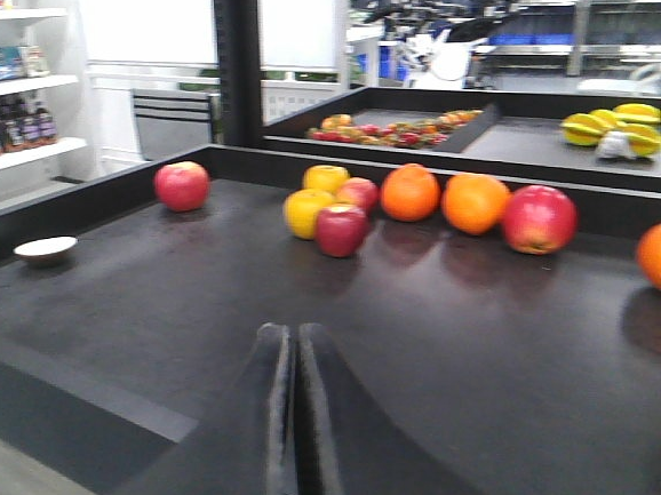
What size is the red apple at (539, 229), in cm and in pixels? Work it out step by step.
Physical size ~ 9.7 cm
Edges: (539, 185), (539, 254)
Size in pixels = 254 - 185 = 69 px
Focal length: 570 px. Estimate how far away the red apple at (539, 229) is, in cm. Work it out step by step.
Depth = focal length * physical size / size in pixels = 570 * 9.7 / 69 = 80.1 cm
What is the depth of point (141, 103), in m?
2.29
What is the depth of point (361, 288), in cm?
74.2
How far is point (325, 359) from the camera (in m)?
0.10
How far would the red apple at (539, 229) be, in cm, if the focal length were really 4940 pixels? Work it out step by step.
Depth = focal length * physical size / size in pixels = 4940 * 9.7 / 69 = 694.5 cm
